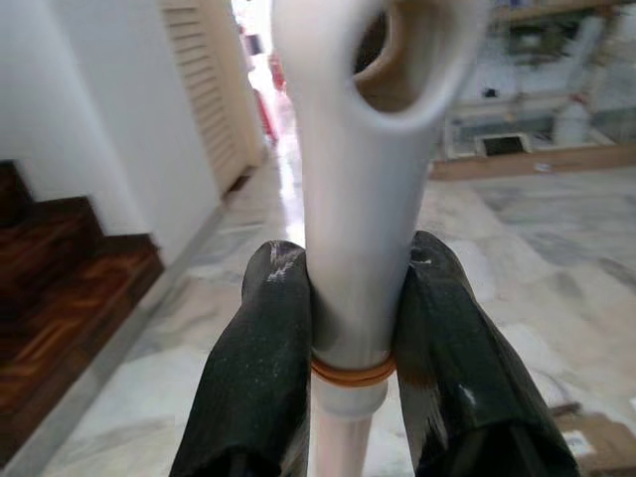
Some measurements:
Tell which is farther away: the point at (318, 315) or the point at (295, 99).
the point at (318, 315)

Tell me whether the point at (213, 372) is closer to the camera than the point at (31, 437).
yes

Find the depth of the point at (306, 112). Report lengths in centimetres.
about 6.2 cm

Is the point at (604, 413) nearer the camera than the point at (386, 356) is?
no

